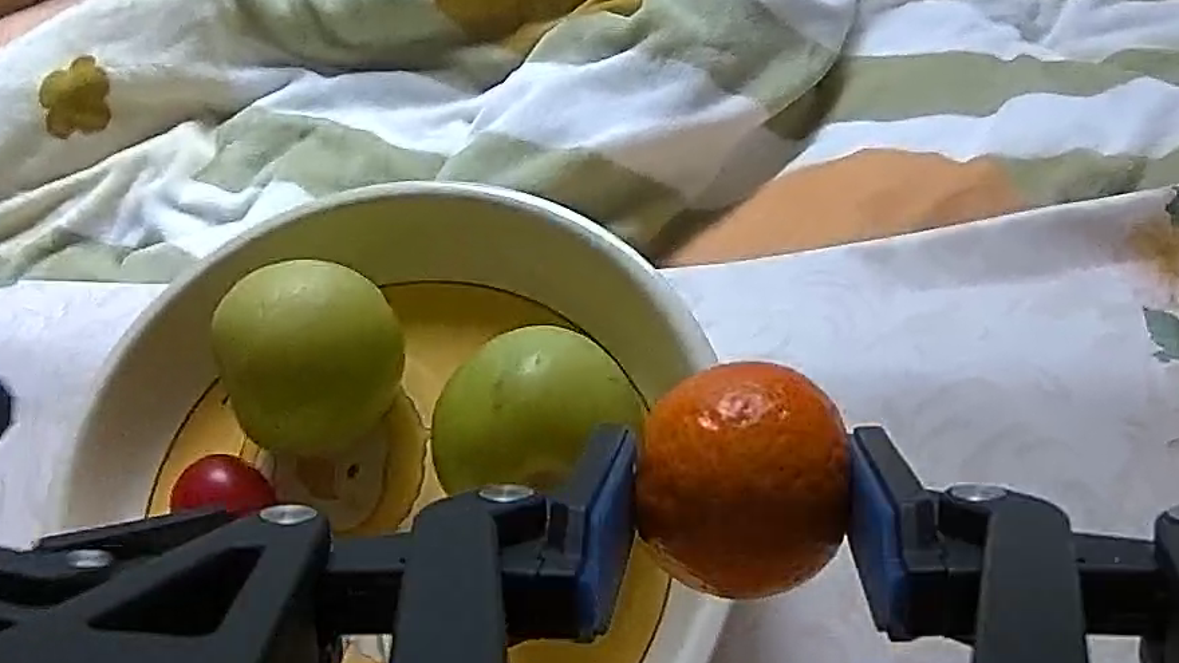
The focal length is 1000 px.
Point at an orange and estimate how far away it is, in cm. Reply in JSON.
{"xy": [745, 462], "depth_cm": 12.7}
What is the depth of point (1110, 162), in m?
0.486
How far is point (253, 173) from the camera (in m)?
0.595
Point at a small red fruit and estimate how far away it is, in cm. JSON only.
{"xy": [217, 480], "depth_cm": 23.4}
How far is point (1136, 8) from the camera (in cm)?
62.6
